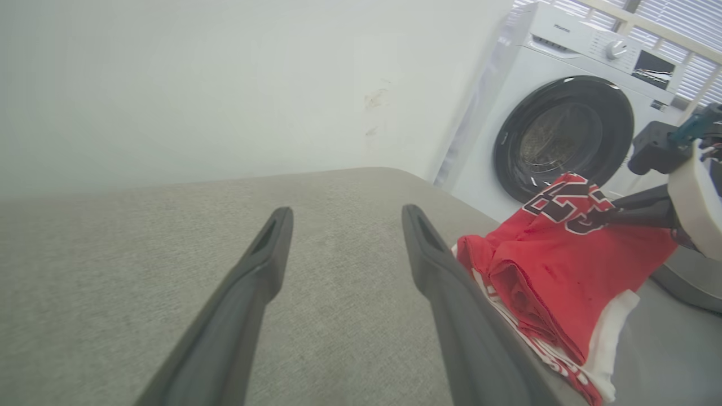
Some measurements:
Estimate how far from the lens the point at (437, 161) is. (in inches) Approximately 46.4 inches.
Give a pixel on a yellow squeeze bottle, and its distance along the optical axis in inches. I can't tell, because I don't see any yellow squeeze bottle.
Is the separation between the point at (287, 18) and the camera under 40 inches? Yes
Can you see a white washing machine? Yes
